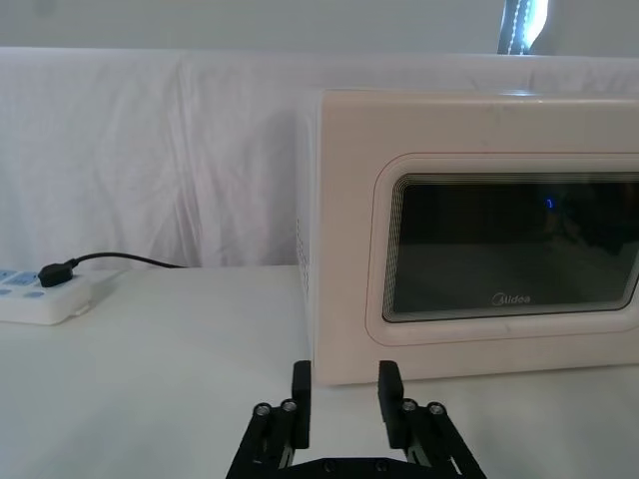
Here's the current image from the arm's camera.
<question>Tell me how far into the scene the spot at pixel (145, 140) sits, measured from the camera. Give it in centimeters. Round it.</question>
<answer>58 centimetres.</answer>
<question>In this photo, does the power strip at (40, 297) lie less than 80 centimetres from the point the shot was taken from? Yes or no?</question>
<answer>Yes</answer>
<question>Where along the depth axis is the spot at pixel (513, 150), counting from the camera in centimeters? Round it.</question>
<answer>Looks like 28 centimetres.</answer>
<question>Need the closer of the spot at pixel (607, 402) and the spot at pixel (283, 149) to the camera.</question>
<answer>I'd say the spot at pixel (607, 402).</answer>
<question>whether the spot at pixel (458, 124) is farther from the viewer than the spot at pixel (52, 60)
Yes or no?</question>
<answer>No</answer>
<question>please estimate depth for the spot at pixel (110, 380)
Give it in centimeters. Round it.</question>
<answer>36 centimetres.</answer>
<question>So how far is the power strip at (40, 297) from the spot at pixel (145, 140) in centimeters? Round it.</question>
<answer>It comes to 26 centimetres.</answer>
